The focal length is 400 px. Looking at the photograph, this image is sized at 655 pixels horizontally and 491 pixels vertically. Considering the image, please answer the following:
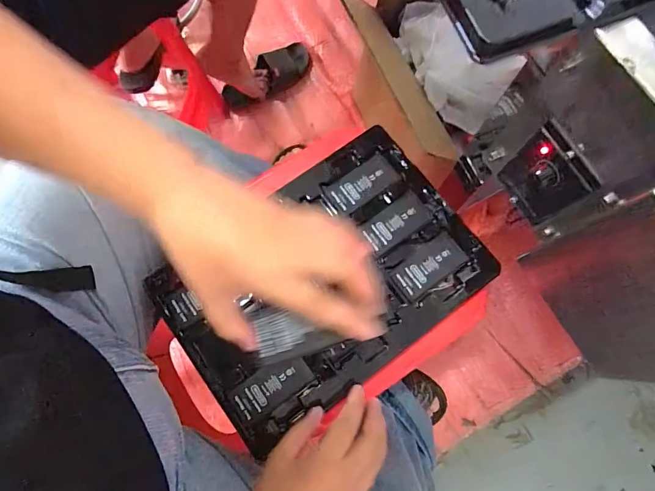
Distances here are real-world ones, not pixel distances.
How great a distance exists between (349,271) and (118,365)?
0.202 meters

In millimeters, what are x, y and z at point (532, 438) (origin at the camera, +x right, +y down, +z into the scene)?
(448, 422, 884)

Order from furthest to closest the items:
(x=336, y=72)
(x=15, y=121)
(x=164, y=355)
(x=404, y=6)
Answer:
(x=336, y=72)
(x=404, y=6)
(x=164, y=355)
(x=15, y=121)

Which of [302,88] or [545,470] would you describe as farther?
[302,88]

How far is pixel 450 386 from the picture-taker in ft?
2.949

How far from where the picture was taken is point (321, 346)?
0.945ft

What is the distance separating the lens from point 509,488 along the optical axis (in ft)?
2.879

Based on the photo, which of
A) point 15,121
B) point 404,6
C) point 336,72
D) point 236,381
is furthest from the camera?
point 336,72

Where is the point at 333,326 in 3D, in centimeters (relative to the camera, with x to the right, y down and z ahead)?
(0.4, 5.2, 26.0)

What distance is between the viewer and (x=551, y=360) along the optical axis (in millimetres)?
902

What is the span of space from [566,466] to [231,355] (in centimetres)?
85.8

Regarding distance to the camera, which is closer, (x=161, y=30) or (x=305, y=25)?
(x=161, y=30)

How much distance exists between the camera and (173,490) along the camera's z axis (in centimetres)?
29.4

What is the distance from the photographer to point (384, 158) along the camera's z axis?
489mm

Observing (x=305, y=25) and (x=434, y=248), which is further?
(x=305, y=25)

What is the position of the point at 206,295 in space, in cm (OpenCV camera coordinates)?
(-7.7, 3.2, 25.8)

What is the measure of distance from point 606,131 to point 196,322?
1.317ft

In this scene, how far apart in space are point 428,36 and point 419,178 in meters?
0.404

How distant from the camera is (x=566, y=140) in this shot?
29.1 centimetres

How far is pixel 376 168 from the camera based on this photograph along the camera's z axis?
19.18 inches

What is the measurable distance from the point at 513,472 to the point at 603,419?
238 mm

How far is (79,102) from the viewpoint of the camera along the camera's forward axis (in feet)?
0.716

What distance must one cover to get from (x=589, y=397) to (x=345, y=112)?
35.30 inches
